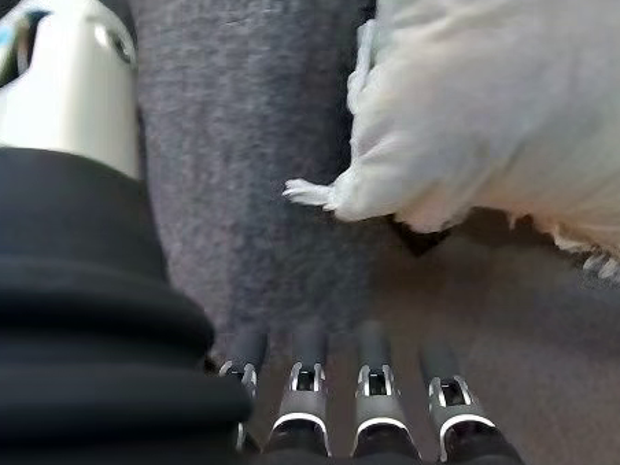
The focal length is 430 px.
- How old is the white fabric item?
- I can't tell its age from the photo.
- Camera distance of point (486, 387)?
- 56.2 centimetres.
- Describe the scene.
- A robotic hand with black and grey fingers reaches in from the bottom and left of the view. Ahead of it is a grey fabric surface, with a soft white item with fringed edges, probably a pillow, at the upper right. The lower right shows a plain brownish-grey surface.
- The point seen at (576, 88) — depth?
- 24.6 centimetres.
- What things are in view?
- I can see a white fringed fabric item that looks like a pillow, a grey fabric surface, and parts of a black, grey and white robotic hand.
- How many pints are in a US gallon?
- Eight pints.
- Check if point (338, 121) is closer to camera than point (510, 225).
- Yes.
